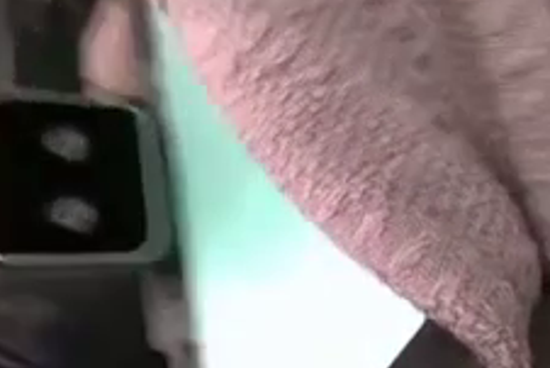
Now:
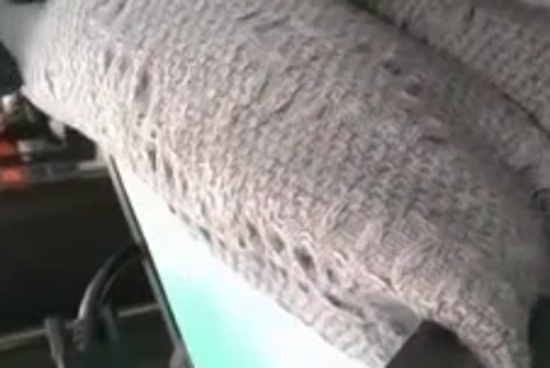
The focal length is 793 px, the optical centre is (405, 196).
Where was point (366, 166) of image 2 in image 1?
moved
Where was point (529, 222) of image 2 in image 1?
moved
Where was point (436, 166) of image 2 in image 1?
moved
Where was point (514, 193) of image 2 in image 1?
moved
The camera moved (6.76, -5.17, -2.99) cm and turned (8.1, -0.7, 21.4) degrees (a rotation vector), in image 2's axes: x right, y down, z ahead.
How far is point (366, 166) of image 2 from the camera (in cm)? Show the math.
Same point in image 1: it moved, so can't triangulate
Depth ≈ 10.3 cm
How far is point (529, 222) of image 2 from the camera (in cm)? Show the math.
Same point in image 1: it moved, so can't triangulate
Depth ≈ 10.5 cm
